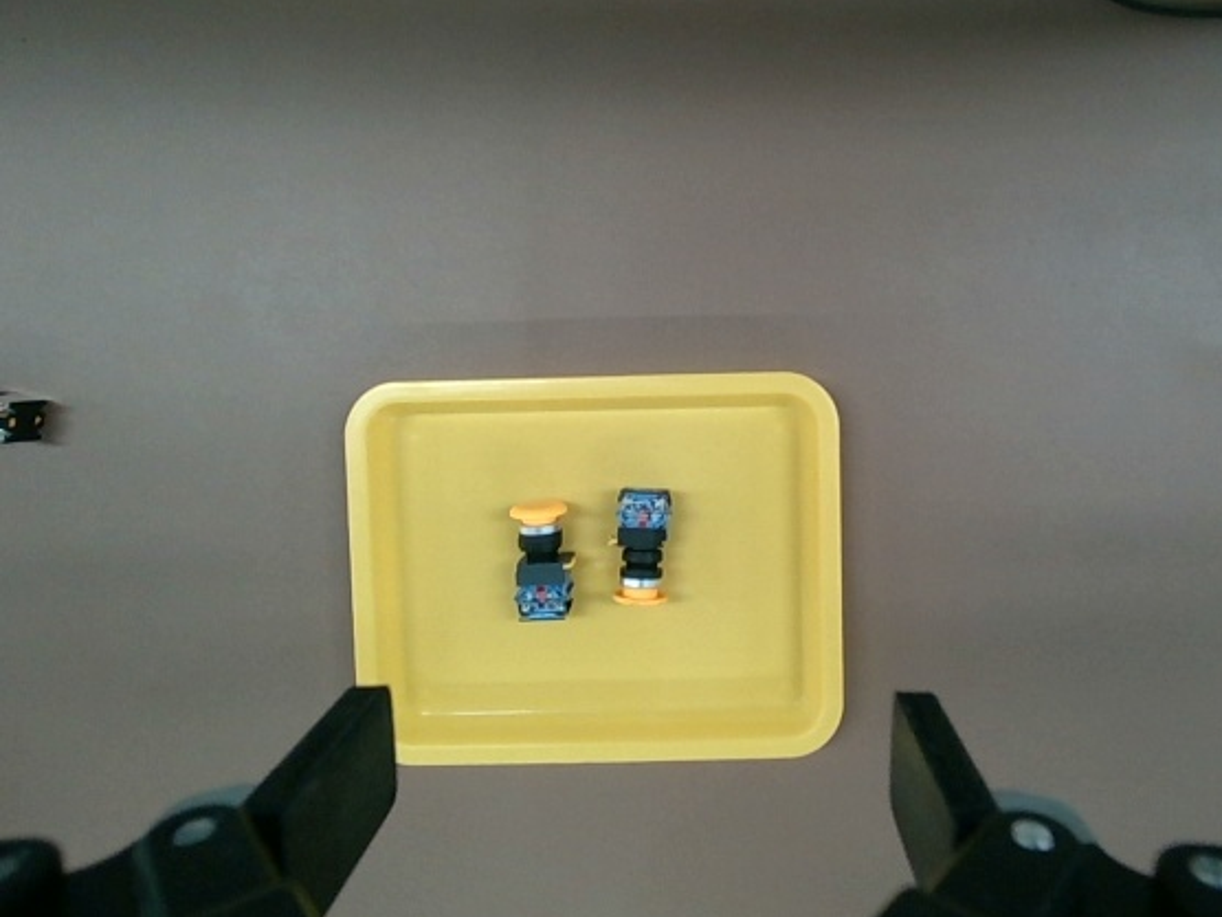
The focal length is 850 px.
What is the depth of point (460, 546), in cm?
60.5
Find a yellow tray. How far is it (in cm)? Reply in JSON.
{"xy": [719, 674], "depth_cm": 60.9}
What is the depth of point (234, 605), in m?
0.607
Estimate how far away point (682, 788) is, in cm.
61.1
